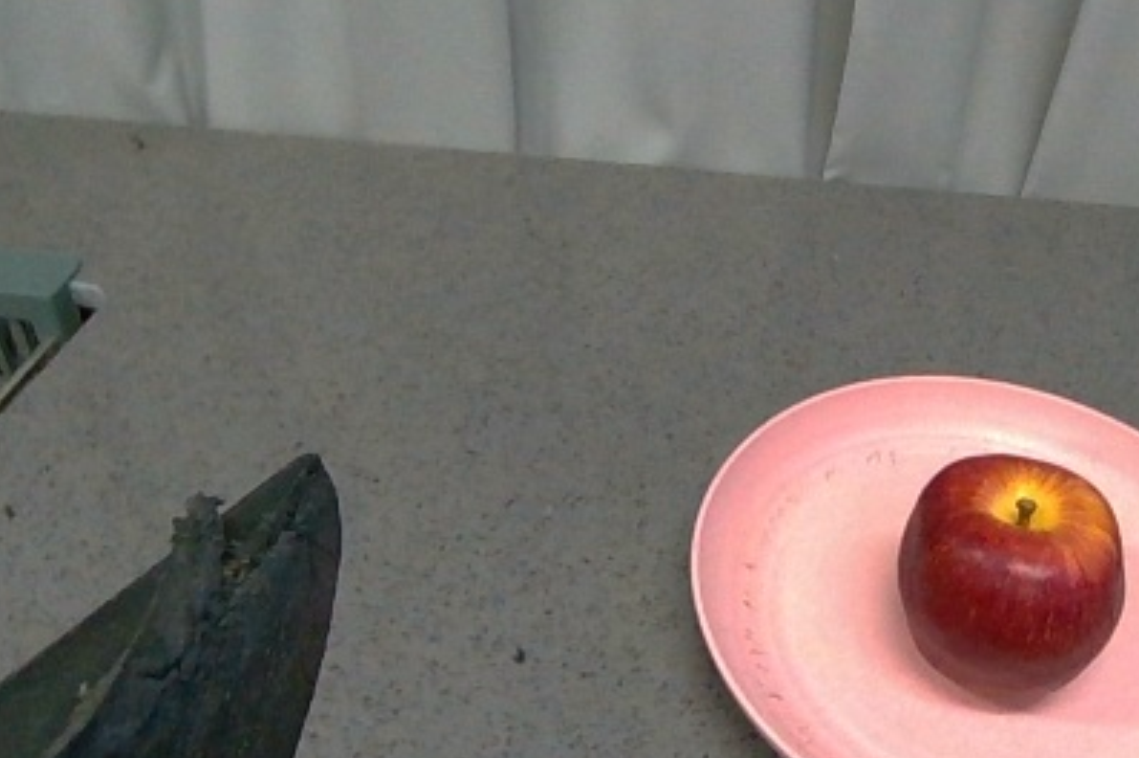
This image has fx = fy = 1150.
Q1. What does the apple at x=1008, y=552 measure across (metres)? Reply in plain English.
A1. The estimated width of the apple at x=1008, y=552 is 0.074 metres.

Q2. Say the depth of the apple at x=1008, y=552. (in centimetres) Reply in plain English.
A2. In this image, the depth of the apple at x=1008, y=552 is roughly 37.5 centimetres.

